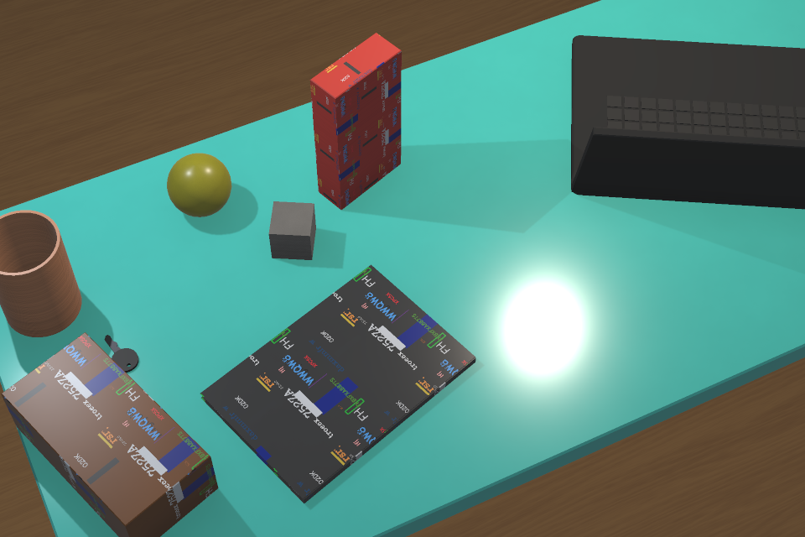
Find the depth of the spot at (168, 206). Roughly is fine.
approximately 1.4 meters
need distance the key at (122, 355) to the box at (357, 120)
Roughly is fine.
approximately 0.3 meters
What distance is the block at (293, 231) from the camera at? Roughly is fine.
approximately 1.3 meters
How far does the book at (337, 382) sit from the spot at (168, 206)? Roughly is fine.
approximately 0.3 meters
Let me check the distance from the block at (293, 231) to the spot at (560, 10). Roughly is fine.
approximately 1.6 meters
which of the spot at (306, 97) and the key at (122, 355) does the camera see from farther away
the spot at (306, 97)
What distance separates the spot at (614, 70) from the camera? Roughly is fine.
approximately 1.5 meters
